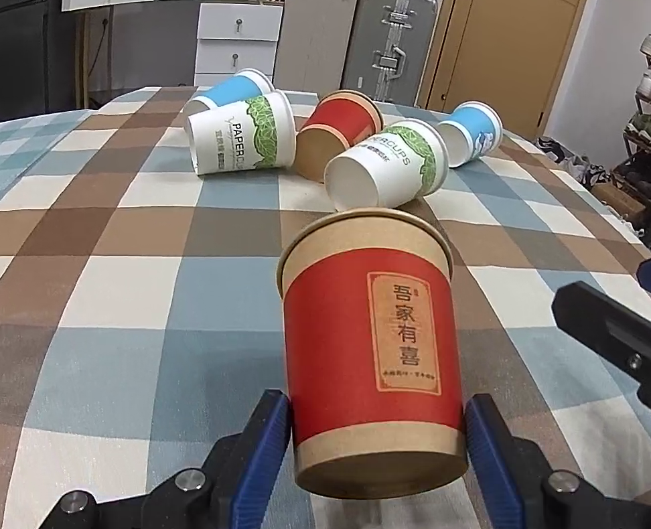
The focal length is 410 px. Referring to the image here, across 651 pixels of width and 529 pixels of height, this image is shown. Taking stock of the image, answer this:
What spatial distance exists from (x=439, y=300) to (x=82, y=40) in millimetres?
2256

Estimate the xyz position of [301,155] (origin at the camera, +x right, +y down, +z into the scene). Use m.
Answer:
(-0.025, -0.107, 0.393)

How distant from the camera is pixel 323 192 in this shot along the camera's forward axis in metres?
0.38

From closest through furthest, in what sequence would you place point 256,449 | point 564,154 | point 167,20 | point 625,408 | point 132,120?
point 256,449 → point 625,408 → point 132,120 → point 167,20 → point 564,154

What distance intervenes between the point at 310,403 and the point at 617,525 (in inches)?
3.37

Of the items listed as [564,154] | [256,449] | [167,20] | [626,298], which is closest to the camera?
[256,449]

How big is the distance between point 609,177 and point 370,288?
99.10 inches

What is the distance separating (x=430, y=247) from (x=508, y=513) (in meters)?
0.09

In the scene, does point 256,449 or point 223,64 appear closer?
point 256,449

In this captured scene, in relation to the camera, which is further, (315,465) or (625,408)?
(625,408)

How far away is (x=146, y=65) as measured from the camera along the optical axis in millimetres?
1905

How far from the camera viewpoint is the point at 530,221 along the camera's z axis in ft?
1.33

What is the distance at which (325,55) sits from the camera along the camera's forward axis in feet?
5.74

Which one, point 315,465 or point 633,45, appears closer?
point 315,465

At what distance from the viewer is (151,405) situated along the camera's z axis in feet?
0.60

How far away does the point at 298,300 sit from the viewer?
0.13m

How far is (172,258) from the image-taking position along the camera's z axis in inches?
10.91

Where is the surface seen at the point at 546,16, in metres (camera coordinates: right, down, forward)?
(1.411, -1.739, 2.131)

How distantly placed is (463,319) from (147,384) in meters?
0.20

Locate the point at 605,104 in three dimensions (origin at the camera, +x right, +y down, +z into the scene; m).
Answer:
(1.802, -1.127, 2.129)

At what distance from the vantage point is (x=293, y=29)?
5.434 ft

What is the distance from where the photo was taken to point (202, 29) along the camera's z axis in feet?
5.45

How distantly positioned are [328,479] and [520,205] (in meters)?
0.42
